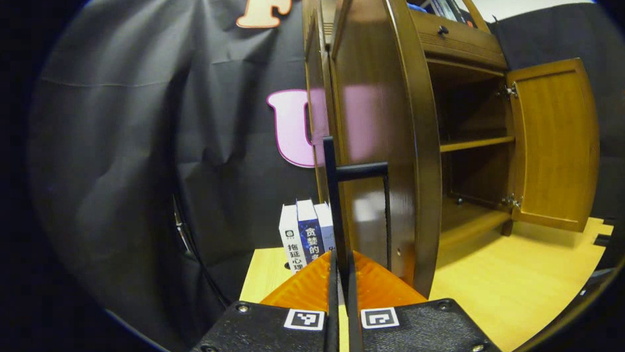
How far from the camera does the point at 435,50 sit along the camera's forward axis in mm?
312

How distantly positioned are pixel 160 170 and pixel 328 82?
1.417ft

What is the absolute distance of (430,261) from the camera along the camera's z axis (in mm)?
133

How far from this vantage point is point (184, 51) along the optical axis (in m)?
0.42

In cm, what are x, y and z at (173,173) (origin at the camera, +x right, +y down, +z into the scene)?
(-36.7, 0.2, 47.3)

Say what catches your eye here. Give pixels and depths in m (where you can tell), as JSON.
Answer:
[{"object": "books", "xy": [307, 233], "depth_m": 0.373}, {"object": "counter", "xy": [513, 291]}]

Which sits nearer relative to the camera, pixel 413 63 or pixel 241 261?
pixel 413 63

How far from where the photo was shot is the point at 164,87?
0.38 metres

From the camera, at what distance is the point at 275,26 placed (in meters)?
0.60

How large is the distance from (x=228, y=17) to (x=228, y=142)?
1.787 feet

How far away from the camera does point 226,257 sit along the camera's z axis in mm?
617

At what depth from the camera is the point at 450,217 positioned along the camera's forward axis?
59.4 centimetres

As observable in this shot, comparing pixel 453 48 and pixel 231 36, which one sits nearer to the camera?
pixel 453 48

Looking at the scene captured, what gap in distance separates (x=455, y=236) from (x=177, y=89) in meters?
0.87

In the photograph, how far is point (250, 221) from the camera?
2.295 feet

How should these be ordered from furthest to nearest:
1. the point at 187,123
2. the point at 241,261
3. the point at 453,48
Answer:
the point at 241,261, the point at 187,123, the point at 453,48

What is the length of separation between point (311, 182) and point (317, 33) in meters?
0.54

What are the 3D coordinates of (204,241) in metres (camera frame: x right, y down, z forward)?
(-0.326, 0.225, 0.554)
